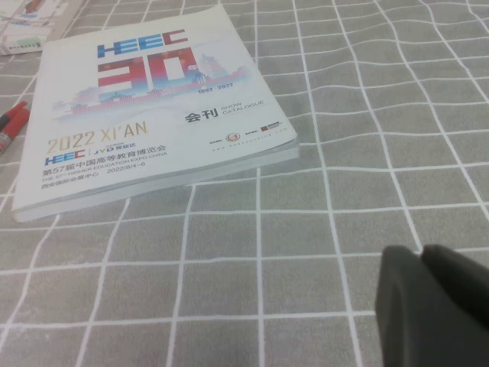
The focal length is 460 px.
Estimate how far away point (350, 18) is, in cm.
48.9
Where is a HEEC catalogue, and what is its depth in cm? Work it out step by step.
Position in the image: (153, 115)
Edges: (26, 134), (263, 80)
Size in the image = √((263 − 26)² + (134 − 80)²) = 243 px
Actual size ≈ 20.1 cm
Distance from the camera = focal length × actual size / size in the image = 460 × 20.1 / 243 = 38.0 cm
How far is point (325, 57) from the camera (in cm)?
43.8
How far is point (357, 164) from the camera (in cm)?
32.3
